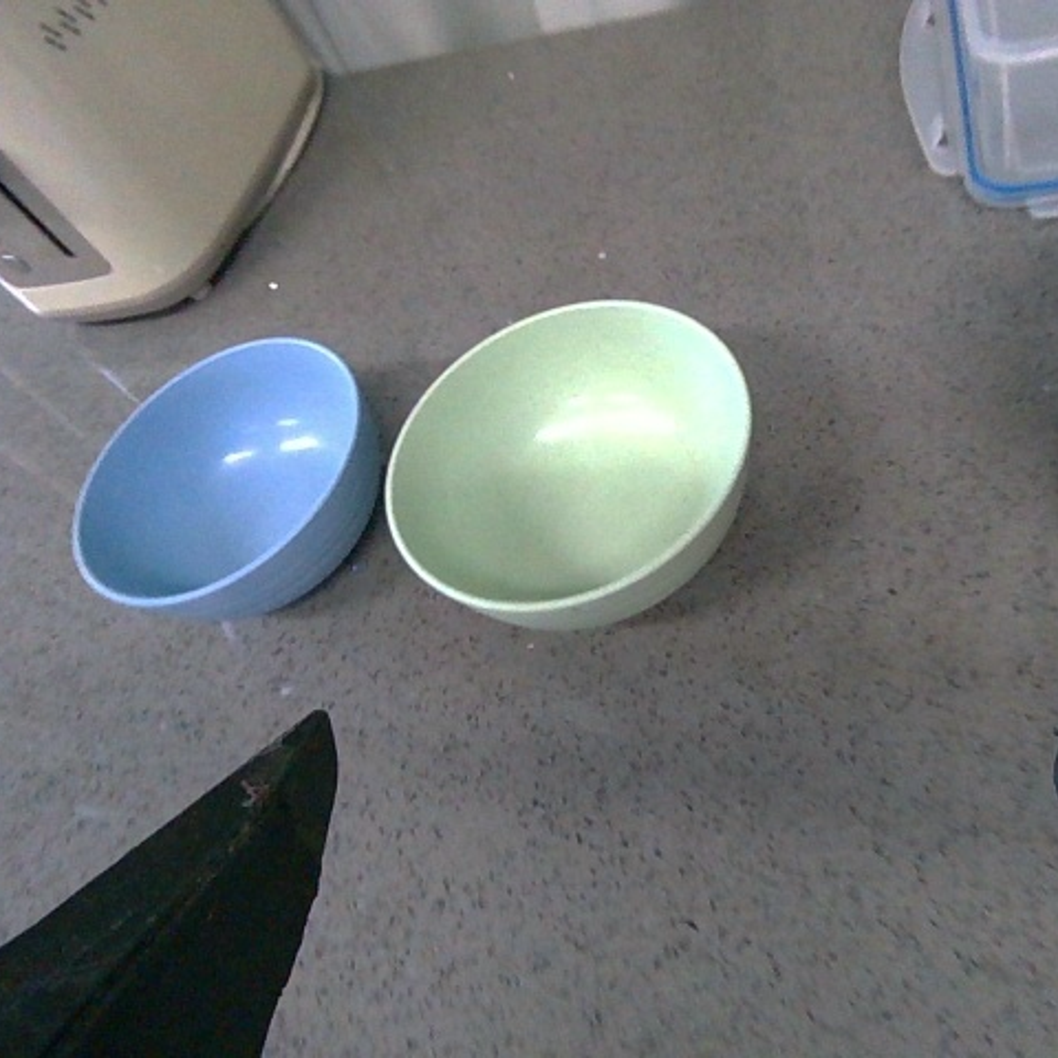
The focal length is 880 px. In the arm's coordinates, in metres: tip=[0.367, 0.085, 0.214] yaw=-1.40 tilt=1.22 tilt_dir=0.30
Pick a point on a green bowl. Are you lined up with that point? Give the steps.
Green bowl: pixel (569, 463)
Going straight down, the gripper lands at: (838, 1021)
Error right in the image: about -0.074 m
Error up in the image: about 0.200 m
Image right, in the arm's axes = (cos(yaw), sin(yaw)) = (cos(-1.40), sin(-1.40)) = (0.170, -0.985)
Image up, in the arm's axes = (-sin(yaw), cos(yaw)) = (0.985, 0.170)
Move = error right * image right + error up * image up = -0.074 * (0.170, -0.985) + 0.200 * (0.985, 0.170) = (0.184, 0.107) m
Target = tip + move = (0.367, 0.085) + (0.184, 0.107) = (0.551, 0.192) m
Distance to move = sqrt(0.184^2 + 0.107^2) = 0.213 m
Lined up (within 0.02 m)? 0.213 >= 0.02, so no
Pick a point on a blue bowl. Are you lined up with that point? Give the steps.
Blue bowl: pixel (228, 477)
Going straight down, the gripper lands at: (838, 1021)
Error right in the image: about -0.238 m
Error up in the image: about 0.226 m
Image right, in the arm's axes = (cos(yaw), sin(yaw)) = (cos(-1.40), sin(-1.40)) = (0.170, -0.985)
Image up, in the arm's axes = (-sin(yaw), cos(yaw)) = (0.985, 0.170)
Move = error right * image right + error up * image up = -0.238 * (0.170, -0.985) + 0.226 * (0.985, 0.170) = (0.182, 0.273) m
Target = tip + move = (0.367, 0.085) + (0.182, 0.273) = (0.549, 0.358) m
Distance to move = sqrt(0.182^2 + 0.273^2) = 0.328 m
Lined up (within 0.02 m)? 0.328 >= 0.02, so no
